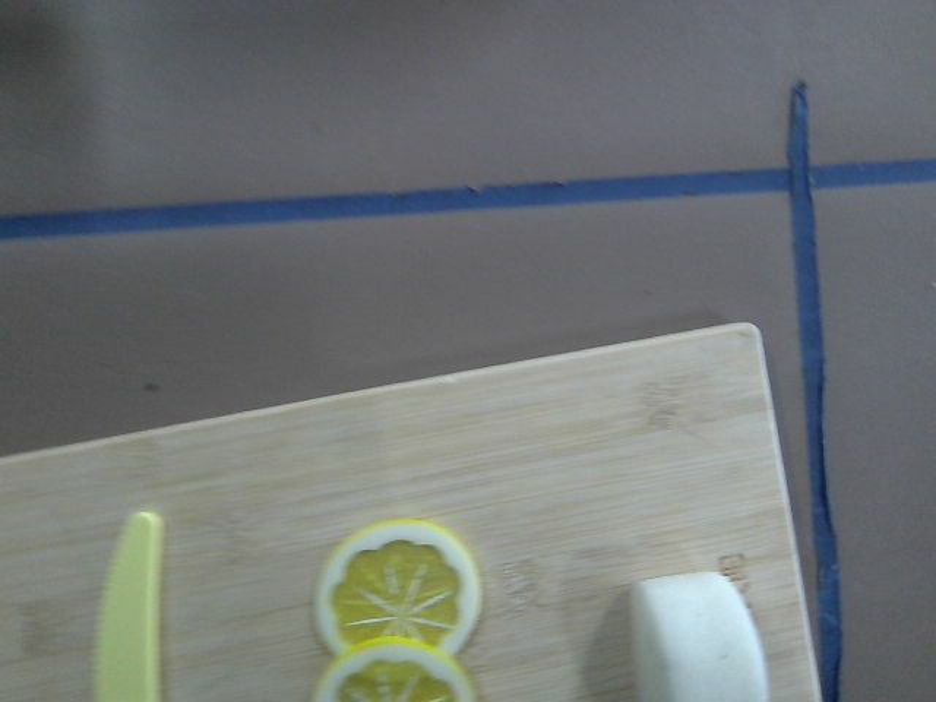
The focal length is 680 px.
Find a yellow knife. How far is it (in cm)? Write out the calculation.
Pixel: (127, 625)
Edges: (101, 606), (158, 607)
Size in the image = sqrt((158 - 101)^2 + (607 - 606)^2) = 57 px
Physical size: about 2.0 cm
Distance from the camera = focal length * physical size / size in the image = 680 * 2.0 / 57 = 23.9 cm
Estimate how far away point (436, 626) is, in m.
0.25
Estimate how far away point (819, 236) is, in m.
0.28
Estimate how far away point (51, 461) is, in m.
0.25
